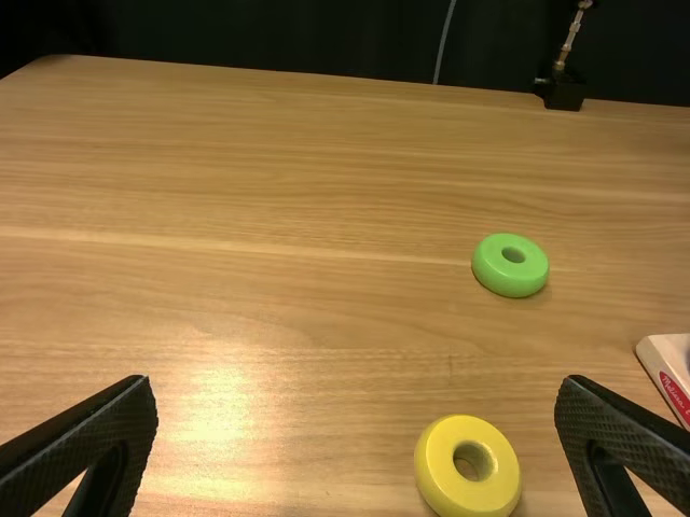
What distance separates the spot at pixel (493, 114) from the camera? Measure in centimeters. approximately 51.6 cm
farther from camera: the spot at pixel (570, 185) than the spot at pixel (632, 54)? no
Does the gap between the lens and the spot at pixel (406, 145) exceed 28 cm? yes
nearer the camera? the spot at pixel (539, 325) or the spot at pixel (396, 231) the spot at pixel (539, 325)
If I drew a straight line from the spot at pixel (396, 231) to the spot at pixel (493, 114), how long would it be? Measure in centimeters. approximately 27.4 cm
